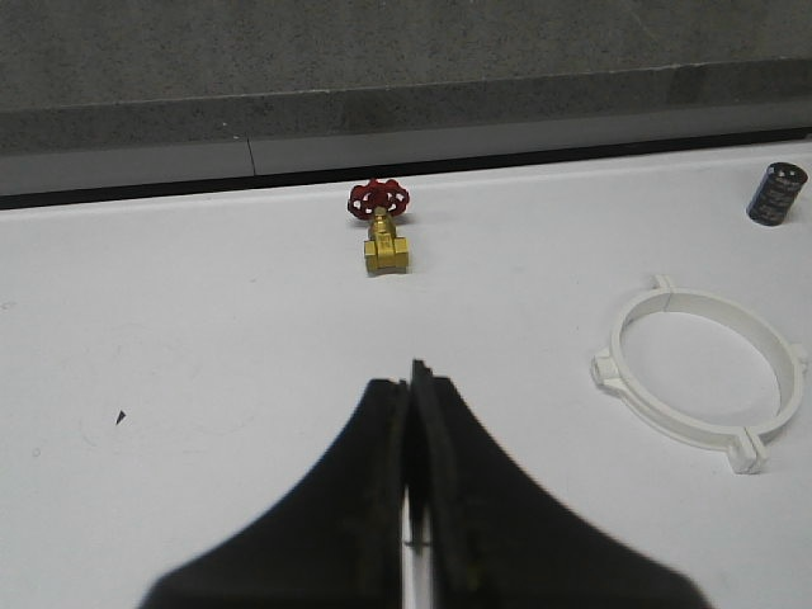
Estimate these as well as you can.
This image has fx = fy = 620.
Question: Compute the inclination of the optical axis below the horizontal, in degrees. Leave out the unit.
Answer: 49

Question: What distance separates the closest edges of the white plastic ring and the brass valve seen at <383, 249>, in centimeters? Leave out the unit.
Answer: 16

